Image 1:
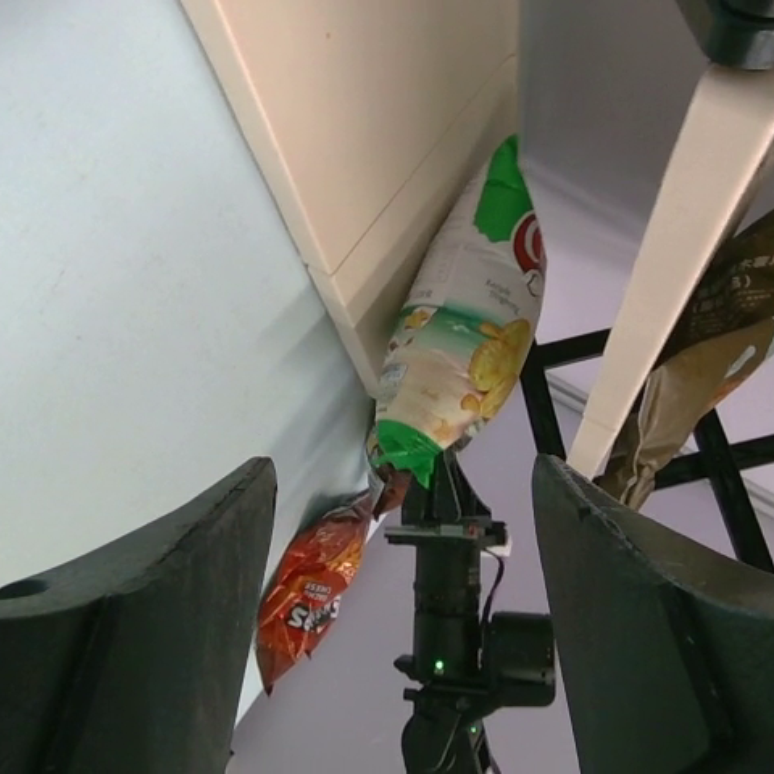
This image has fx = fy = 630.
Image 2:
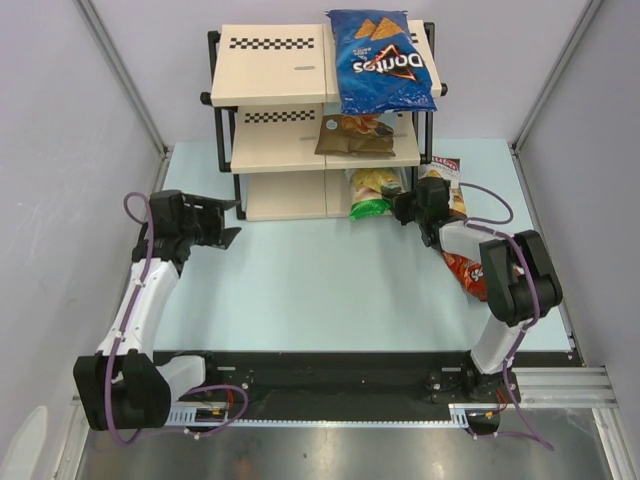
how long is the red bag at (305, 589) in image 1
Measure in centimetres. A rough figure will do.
23 centimetres.
